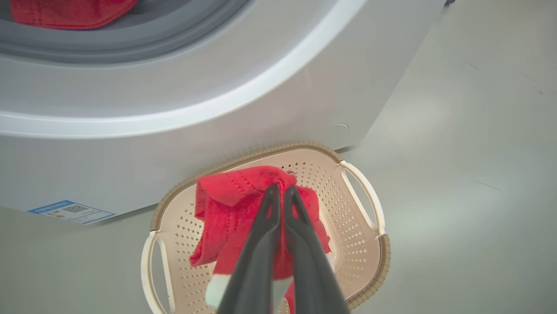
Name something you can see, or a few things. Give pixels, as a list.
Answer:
- fabric (283,186)

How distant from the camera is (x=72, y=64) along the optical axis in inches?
6.27

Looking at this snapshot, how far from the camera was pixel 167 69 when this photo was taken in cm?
18.6

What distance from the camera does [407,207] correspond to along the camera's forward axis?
0.468 metres

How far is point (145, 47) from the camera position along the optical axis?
168 millimetres

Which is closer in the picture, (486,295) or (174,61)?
(174,61)

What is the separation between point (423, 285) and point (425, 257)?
0.188 ft

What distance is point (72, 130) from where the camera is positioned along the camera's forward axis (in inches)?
7.71

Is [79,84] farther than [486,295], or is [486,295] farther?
[486,295]

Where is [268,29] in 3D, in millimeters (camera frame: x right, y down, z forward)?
(-10, -117, 178)

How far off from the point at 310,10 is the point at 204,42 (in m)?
0.092

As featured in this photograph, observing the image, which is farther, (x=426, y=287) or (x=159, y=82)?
(x=426, y=287)

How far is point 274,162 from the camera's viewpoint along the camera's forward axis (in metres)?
0.319

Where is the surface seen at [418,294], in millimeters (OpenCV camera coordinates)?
(266, 244, 395)

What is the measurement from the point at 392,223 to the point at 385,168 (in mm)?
127

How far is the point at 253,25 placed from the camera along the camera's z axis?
0.175 meters

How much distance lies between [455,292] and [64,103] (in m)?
0.660

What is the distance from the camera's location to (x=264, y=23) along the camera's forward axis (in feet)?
0.573
